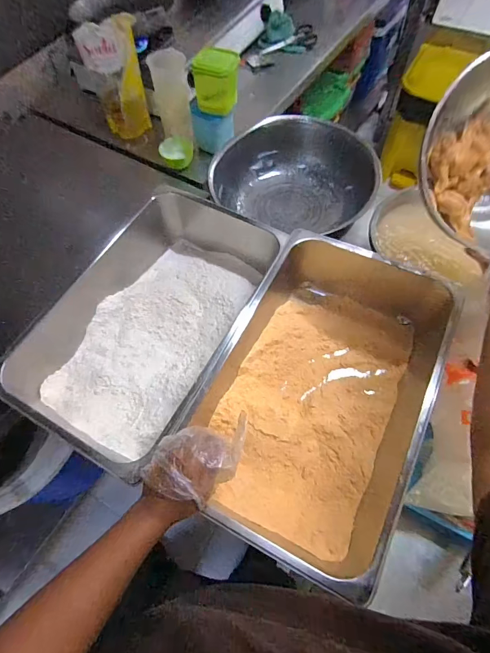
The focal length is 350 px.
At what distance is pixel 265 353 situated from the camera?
70.3 cm

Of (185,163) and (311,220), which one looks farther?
(185,163)

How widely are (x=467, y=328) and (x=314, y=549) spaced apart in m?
0.430

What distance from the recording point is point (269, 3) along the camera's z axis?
1226 millimetres

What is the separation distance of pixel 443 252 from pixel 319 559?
2.078 feet

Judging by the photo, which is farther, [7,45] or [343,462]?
[7,45]

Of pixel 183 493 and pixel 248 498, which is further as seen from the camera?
pixel 248 498

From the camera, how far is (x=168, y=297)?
76.3 centimetres

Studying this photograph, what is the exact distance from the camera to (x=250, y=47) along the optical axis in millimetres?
1183

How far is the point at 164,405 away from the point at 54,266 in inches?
19.70

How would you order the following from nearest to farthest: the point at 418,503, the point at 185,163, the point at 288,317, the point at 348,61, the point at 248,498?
the point at 418,503 < the point at 248,498 < the point at 288,317 < the point at 185,163 < the point at 348,61

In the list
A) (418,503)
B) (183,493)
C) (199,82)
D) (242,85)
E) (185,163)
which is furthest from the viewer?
(242,85)

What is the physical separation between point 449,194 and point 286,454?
1.638ft

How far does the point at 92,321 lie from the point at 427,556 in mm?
736

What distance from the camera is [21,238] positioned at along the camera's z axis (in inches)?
32.36

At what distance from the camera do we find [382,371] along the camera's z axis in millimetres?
704

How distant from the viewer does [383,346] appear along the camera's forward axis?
0.723 meters

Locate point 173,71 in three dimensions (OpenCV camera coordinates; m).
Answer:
(-0.169, -0.596, 0.849)

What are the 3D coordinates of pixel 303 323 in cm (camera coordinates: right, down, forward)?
(12.2, -0.5, 74.6)

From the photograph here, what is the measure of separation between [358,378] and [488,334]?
10.83 inches

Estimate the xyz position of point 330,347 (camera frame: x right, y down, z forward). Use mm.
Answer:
(176, 45, 734)

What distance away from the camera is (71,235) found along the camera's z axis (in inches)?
34.45

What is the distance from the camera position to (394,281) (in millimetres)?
706
